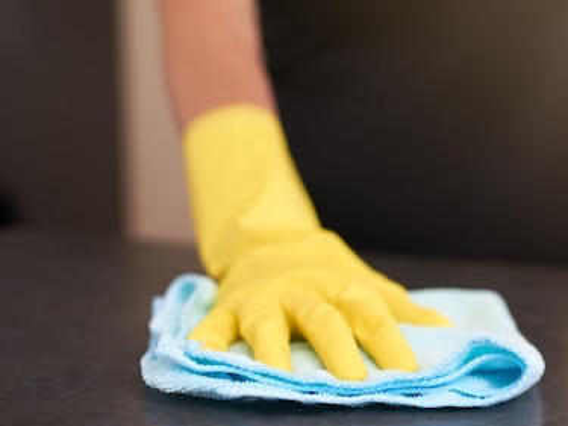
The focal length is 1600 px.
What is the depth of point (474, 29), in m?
1.491
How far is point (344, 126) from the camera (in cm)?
147.1
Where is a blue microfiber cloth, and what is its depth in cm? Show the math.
Position in the image: (438, 353)
Endpoints: (147, 353), (541, 360)
Size in pixels = √((541 − 147)² + (360 − 353)²) = 394 px
Physical size ≈ 20.9 cm
Depth = focal length × physical size ÷ size in pixels = 1600 × 20.9 ÷ 394 = 84.9 cm
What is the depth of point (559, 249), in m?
1.474
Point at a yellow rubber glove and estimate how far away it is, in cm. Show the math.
Position in the image: (284, 256)
Endpoints: (190, 126), (365, 375)
Size in pixels = √((365 − 190)² + (375 − 126)²) = 304 px
Physical size ≈ 20.3 cm
Depth = focal length × physical size ÷ size in pixels = 1600 × 20.3 ÷ 304 = 106.8 cm
